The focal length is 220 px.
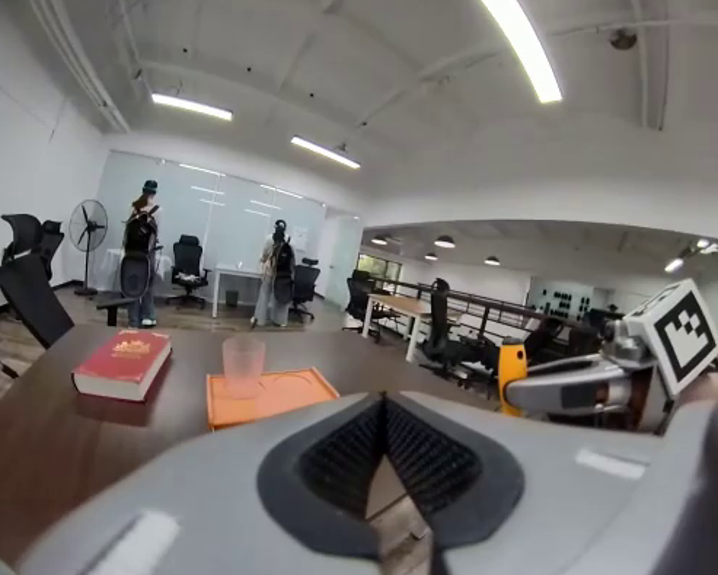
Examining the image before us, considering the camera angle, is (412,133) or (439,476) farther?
(412,133)

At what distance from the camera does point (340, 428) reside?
2.82 inches

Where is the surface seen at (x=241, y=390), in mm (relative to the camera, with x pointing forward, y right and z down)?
(356, -216, 186)

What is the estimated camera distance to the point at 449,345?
7.034 ft

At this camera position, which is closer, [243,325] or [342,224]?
[243,325]

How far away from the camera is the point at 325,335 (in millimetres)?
1026

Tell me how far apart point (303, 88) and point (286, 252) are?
262.2 centimetres

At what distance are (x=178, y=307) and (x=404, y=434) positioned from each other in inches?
154.09

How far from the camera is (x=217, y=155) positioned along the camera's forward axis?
3.17 metres

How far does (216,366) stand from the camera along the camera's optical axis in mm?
547

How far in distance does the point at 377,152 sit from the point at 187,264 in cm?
415.4

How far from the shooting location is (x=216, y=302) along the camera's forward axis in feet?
10.10

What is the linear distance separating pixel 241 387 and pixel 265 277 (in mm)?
2819

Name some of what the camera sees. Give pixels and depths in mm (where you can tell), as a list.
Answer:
- red book (125, 361)
- clear plastic cup (243, 364)
- open orange container (267, 390): 401 mm

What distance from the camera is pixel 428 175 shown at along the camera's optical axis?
3.60 metres

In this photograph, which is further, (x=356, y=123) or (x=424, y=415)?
(x=356, y=123)

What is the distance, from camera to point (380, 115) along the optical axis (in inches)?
122.43

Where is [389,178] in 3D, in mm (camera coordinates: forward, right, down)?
(4539, 652, -2427)
